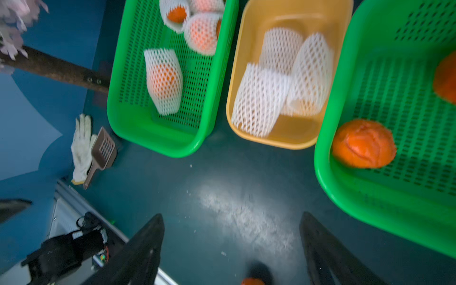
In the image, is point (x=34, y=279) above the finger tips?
No

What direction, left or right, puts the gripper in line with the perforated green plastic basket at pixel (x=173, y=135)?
left

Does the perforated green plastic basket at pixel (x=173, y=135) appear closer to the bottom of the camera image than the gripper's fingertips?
No

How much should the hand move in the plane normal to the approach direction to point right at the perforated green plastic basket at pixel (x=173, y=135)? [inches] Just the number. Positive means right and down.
(-5.0, 2.9)

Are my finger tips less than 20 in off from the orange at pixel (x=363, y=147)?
Yes

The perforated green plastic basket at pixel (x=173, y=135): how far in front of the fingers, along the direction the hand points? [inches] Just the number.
10.2

